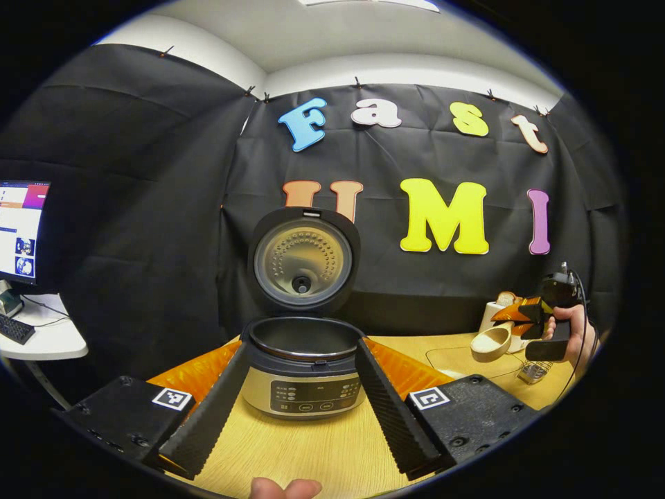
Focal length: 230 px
distance from camera to the spot at (228, 215) (millimeters) = 814
the spot at (231, 230) distance to camera (millimeters) = 817
camera depth of the spot at (310, 208) (millimeters) = 379
depth gap the spot at (246, 242) vs the spot at (145, 297) (millimeters) = 261
est. distance the spot at (231, 230) to the spot at (246, 242) (millimeters) = 97
camera range to the spot at (136, 356) (millimeters) = 464
the spot at (303, 309) depth from viewpoint (millimeters) = 422
